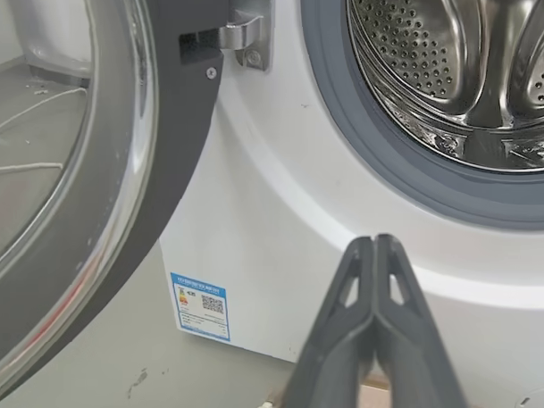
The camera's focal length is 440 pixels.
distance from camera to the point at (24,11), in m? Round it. Estimated at 0.23 metres.
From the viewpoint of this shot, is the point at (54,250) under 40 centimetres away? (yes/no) Yes.
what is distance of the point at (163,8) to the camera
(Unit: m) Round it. Somewhere near 0.27 metres.
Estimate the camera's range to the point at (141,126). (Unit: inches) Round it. Roughly 8 inches.
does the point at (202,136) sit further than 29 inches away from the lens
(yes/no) No.
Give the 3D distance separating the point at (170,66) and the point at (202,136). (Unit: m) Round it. It comes to 0.06 metres.
